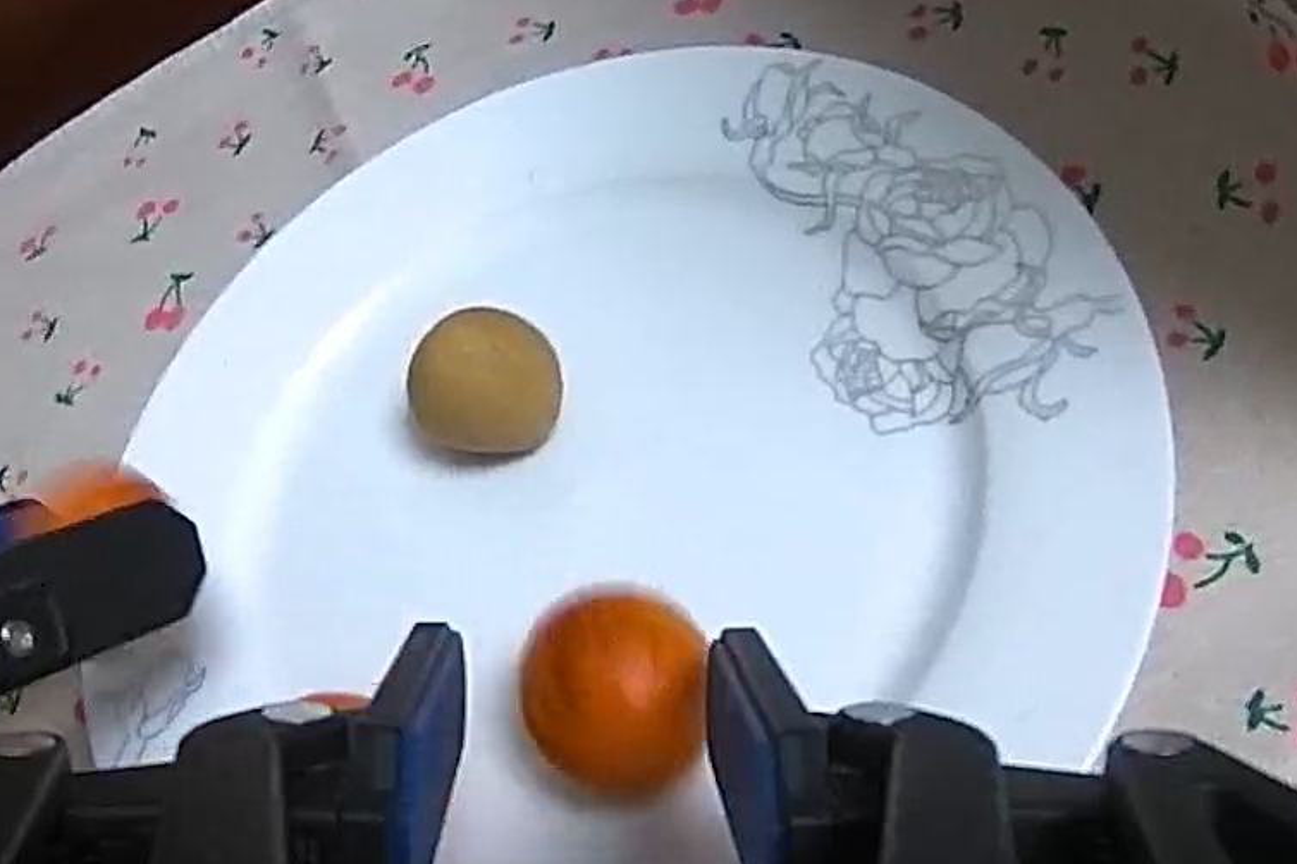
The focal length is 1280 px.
For the tan fruit, the width is 2.9 centimetres.
Seen from the camera, the tan fruit lies at a depth of 22.9 centimetres.
